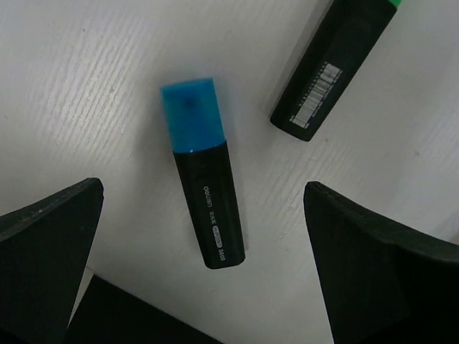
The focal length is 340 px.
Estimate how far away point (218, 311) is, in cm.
21.2
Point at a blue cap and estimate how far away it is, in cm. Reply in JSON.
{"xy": [191, 106], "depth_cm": 15.7}
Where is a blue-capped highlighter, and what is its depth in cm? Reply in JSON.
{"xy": [201, 149], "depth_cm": 16.3}
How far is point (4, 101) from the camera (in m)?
0.17
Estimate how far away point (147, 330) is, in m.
0.19
